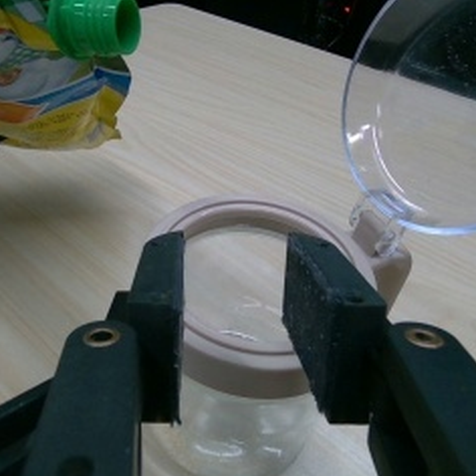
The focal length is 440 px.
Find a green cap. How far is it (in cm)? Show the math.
Location: (93, 25)
Edges: (49, 28), (140, 28)
Span in pixels = 140 - 49 = 91 px
Actual span ≈ 2.5 cm
Distance = focal length × actual span / span in pixels = 440 × 2.5 / 91 = 12.1 cm
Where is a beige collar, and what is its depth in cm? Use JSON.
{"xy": [245, 355], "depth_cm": 12.4}
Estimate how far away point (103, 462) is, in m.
0.047
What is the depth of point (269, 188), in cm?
34.1
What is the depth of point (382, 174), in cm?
15.9
